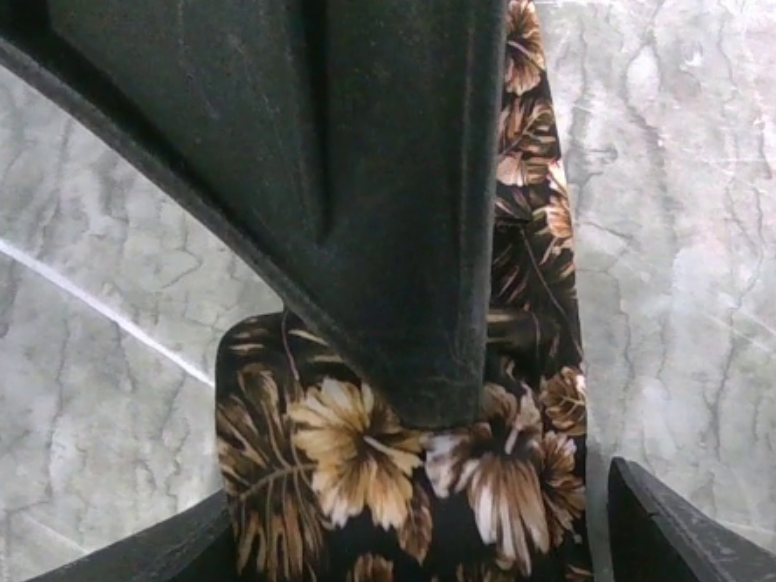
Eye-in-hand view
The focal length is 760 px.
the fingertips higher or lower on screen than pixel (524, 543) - higher
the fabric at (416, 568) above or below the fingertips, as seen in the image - below
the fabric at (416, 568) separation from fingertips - 40 mm
